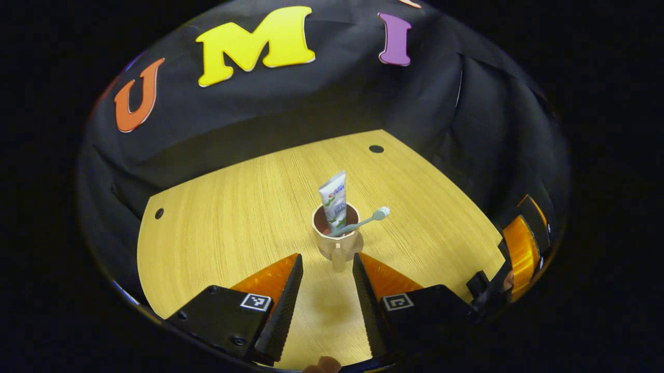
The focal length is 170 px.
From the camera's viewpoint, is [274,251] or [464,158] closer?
[274,251]

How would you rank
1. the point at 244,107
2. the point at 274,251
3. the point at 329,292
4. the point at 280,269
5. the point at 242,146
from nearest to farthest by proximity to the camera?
the point at 280,269, the point at 329,292, the point at 274,251, the point at 244,107, the point at 242,146

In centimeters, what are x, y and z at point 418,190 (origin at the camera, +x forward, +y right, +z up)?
(40.6, 24.2, -0.2)

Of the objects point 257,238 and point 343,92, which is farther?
point 343,92

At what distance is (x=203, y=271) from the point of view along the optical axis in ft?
0.67

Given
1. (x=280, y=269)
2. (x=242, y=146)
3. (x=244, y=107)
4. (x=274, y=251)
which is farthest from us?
(x=242, y=146)

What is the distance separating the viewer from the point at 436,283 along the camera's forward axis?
19.6cm

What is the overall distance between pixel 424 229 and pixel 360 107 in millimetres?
388

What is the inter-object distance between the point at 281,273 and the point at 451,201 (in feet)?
1.52

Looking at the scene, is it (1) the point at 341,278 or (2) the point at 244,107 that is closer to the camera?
(1) the point at 341,278

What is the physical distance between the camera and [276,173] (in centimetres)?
41.9

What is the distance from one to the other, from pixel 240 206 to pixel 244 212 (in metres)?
0.02

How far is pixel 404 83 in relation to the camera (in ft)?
1.14

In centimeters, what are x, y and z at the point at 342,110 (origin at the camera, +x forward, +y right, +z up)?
(40.2, 3.3, 24.5)

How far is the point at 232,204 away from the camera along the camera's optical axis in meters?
0.35

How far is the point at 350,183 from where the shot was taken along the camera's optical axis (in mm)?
408

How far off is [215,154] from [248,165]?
0.11m

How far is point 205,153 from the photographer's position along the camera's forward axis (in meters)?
0.37

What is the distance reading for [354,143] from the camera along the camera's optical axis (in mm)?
487

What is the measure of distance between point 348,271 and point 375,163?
0.33 metres

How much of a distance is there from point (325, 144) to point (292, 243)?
333mm

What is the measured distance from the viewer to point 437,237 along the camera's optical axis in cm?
28.2

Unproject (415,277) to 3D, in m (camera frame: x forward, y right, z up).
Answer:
(0.214, 0.144, -0.166)
